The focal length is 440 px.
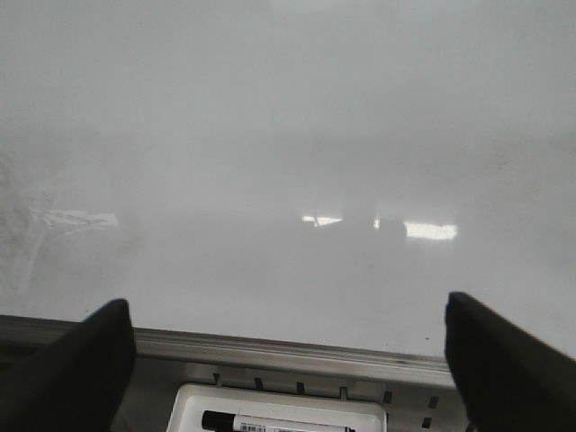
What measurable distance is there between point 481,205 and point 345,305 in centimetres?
10.8

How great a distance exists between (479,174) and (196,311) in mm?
209

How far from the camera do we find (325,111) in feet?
0.96

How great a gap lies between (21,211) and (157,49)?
0.511 ft

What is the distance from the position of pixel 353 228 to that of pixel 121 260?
0.543 ft

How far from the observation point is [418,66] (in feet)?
0.93

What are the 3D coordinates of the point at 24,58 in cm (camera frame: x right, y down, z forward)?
(-19.3, -10.7, 32.1)

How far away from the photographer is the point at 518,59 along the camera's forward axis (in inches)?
10.76

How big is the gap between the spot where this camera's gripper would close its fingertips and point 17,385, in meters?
0.06

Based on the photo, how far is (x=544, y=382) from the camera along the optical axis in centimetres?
7.4

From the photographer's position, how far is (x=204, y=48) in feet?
0.99

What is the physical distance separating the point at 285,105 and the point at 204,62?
64mm

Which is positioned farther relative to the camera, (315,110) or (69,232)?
(69,232)

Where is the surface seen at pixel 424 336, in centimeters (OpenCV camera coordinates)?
(8.6, 8.4, 28.6)

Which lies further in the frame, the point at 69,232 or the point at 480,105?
the point at 69,232

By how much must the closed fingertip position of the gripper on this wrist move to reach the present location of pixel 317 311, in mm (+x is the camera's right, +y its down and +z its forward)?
(17, 39, 179)

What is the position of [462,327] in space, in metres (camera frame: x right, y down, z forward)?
(0.039, 0.028, 0.103)

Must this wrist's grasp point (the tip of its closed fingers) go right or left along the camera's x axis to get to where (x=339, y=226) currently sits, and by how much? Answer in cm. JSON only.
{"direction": "right", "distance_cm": 3.1}

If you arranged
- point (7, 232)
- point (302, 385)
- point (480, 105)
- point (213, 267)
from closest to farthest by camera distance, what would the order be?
point (480, 105) < point (213, 267) < point (7, 232) < point (302, 385)

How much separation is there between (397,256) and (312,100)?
0.383ft

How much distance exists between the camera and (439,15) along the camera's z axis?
0.28 meters

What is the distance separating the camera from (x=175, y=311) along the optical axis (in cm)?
31.1

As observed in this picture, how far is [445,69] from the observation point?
11.01 inches

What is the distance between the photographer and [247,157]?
0.985 ft

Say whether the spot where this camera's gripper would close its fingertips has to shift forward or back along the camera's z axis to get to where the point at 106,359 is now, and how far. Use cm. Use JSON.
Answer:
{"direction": "back", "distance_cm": 2.3}

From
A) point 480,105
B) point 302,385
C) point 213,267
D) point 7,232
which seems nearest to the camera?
point 480,105

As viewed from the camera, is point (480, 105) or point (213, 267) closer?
point (480, 105)
